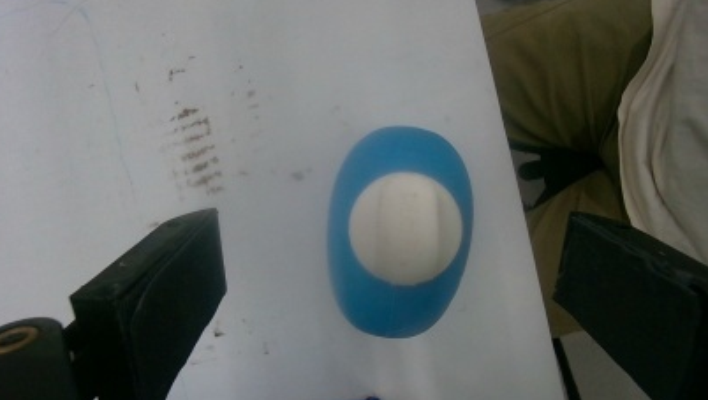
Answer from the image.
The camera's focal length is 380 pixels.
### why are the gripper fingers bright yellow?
They're not, they're black

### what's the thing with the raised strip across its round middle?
Looks like a knob or cap

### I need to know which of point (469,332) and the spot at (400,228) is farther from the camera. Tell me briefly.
point (469,332)

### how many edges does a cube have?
12

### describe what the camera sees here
A blue oval object with a round white top sits on a smudged white surface between two black gripper fingers, with someone in tan trousers at the right.

